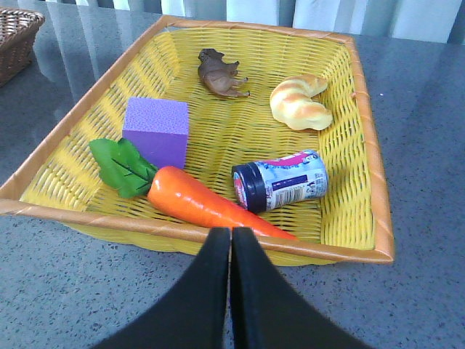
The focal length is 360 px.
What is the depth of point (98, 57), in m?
0.589
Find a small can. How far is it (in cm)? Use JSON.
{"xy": [267, 185], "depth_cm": 31.5}
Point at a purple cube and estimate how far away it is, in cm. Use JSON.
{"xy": [155, 126], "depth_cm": 33.8}
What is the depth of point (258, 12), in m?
0.685
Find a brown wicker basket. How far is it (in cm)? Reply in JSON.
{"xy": [19, 25], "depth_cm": 55.0}
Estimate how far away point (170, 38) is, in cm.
52.6
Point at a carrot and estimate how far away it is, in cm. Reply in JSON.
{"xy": [182, 196], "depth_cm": 31.1}
